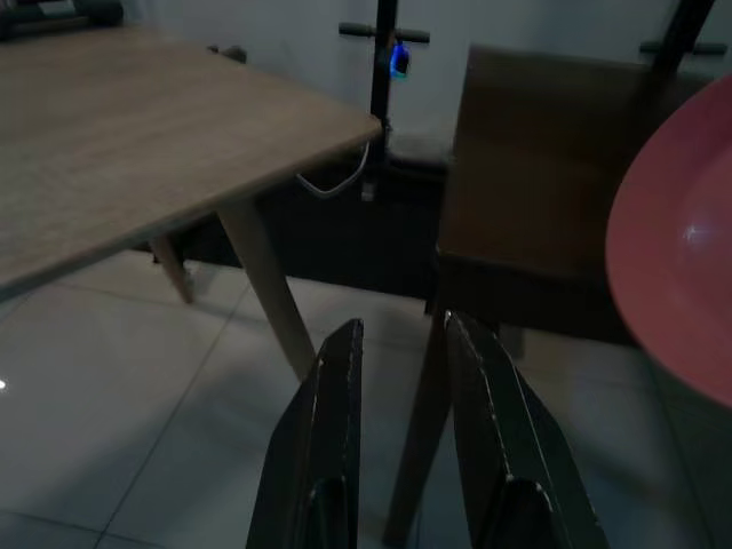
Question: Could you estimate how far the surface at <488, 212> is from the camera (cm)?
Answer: Approx. 37.6 cm

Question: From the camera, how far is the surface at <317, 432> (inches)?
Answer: Approx. 2.8 in

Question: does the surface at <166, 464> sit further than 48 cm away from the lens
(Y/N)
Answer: Y

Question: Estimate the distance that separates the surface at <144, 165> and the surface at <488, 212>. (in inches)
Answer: Approx. 11.0 in

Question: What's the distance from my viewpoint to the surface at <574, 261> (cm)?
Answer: Approx. 32.8 cm

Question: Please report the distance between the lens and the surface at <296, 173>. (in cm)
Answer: Approx. 38.3 cm

